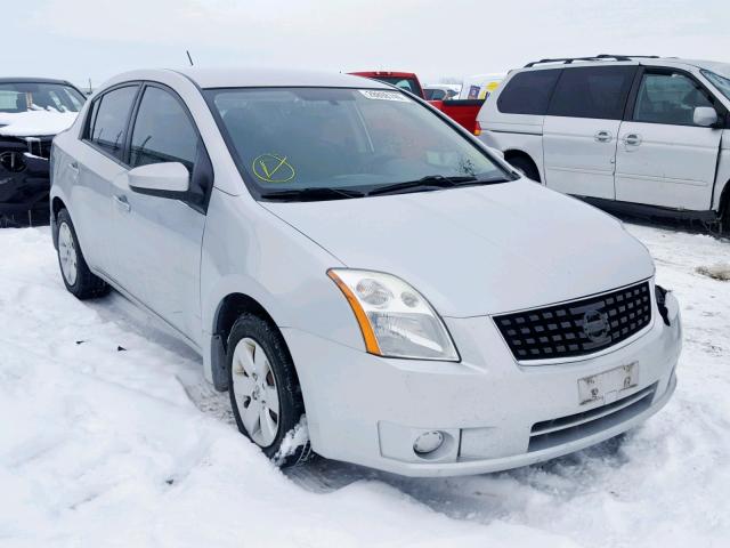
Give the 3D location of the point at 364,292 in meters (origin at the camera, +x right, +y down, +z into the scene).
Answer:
(0.00, 0.07, 2.66)

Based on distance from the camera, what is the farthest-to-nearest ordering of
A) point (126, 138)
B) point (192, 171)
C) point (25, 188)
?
point (25, 188) → point (126, 138) → point (192, 171)

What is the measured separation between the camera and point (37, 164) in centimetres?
728

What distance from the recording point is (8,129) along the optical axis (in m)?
7.24

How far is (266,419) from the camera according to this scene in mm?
3064

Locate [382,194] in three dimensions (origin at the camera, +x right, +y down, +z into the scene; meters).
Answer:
(0.08, -0.36, 3.37)

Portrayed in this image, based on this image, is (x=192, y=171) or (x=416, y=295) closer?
(x=416, y=295)

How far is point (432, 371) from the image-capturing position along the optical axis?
2529 mm

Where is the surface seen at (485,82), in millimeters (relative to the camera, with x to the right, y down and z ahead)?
(3209, -5095, 19922)

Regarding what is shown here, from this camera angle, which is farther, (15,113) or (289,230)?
(15,113)

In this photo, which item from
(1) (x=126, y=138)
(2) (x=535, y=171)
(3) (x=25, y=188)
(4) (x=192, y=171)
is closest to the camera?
(4) (x=192, y=171)

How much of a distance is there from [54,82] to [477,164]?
7.14 metres

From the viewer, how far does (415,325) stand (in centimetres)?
261

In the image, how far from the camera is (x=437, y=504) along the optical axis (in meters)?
2.91

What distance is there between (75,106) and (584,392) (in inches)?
316

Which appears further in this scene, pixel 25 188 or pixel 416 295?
pixel 25 188

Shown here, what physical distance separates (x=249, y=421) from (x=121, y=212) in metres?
1.70

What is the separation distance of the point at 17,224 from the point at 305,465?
5.78 m

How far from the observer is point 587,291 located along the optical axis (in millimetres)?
2773

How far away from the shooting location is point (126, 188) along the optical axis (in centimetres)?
421

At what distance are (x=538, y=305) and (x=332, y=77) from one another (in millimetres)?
2250

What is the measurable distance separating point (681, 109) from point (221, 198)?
19.0ft

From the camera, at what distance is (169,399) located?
145 inches
